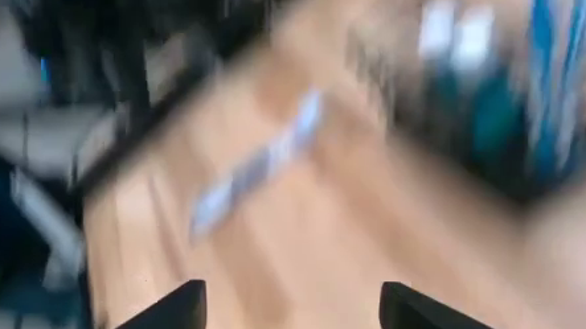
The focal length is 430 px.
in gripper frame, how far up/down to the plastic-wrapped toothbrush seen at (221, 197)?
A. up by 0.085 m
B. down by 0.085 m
B.

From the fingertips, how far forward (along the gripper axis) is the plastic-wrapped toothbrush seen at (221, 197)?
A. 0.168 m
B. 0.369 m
B.

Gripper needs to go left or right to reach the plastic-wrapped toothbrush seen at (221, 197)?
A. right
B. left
B.

